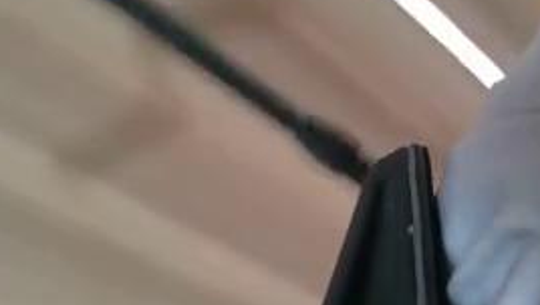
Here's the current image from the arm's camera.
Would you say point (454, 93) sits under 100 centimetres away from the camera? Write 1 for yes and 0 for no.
1
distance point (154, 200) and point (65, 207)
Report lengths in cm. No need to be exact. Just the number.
11
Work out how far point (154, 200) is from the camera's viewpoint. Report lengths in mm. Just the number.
842
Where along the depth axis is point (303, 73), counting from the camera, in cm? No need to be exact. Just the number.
83
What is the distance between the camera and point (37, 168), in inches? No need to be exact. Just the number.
32
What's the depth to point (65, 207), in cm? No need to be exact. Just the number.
86
